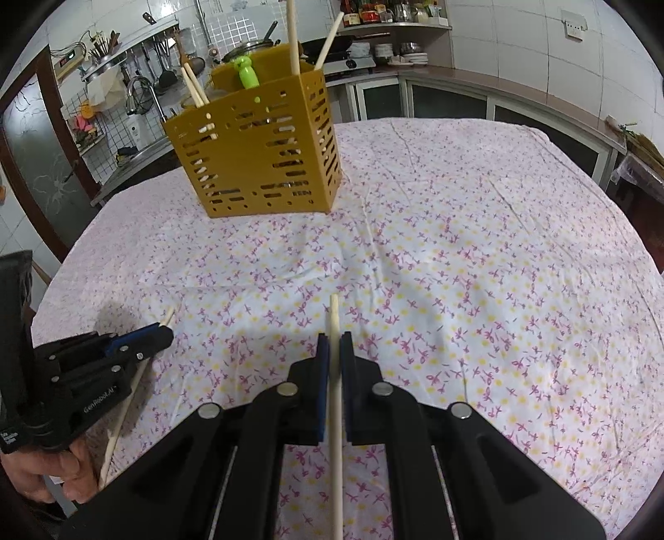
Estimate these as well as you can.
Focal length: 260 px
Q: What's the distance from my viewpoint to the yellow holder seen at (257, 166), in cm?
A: About 21.3 centimeters.
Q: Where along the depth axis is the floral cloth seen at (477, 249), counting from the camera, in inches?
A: About 6.8 inches.
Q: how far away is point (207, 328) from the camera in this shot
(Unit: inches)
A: About 6.8 inches.
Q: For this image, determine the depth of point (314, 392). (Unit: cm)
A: About 8.1 centimeters.
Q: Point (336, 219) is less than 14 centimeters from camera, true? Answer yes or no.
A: No.
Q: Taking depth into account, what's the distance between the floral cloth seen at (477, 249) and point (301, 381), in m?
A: About 0.161 meters.
